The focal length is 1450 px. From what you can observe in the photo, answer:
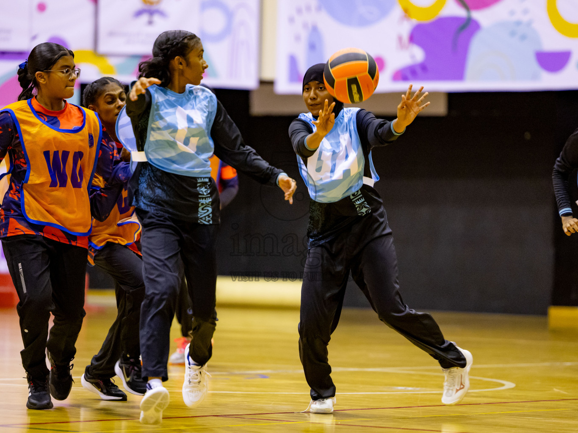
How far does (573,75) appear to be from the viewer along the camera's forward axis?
692 inches

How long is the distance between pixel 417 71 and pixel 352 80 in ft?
35.6

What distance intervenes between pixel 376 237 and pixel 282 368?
12.3 feet

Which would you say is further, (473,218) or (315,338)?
(473,218)

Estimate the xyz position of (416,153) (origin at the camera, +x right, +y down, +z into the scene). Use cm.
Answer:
(198, -97, 2232)

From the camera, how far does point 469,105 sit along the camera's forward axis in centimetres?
2186

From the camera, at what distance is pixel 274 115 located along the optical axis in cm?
2289

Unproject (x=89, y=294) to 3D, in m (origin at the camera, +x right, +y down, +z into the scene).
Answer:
(-3.21, 1.26, 23.26)

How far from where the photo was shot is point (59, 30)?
19248mm

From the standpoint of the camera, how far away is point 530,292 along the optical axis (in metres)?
21.6

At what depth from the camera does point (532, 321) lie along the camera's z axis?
20.5 meters

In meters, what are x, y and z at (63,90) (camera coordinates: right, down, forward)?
(-1.21, -0.68, 7.79)

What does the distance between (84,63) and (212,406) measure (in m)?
11.8

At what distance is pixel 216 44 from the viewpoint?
745 inches

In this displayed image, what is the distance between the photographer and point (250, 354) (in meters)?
13.0

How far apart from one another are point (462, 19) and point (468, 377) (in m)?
10.7

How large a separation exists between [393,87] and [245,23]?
2.11 meters

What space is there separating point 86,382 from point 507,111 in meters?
14.0

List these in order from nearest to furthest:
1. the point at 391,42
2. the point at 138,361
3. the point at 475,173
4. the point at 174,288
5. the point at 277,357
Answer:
1. the point at 174,288
2. the point at 138,361
3. the point at 277,357
4. the point at 391,42
5. the point at 475,173

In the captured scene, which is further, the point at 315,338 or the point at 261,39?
the point at 261,39

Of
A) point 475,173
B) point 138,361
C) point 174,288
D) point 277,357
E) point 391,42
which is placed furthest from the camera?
point 475,173

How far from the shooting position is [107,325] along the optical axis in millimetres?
16087

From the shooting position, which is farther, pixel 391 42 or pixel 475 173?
pixel 475 173
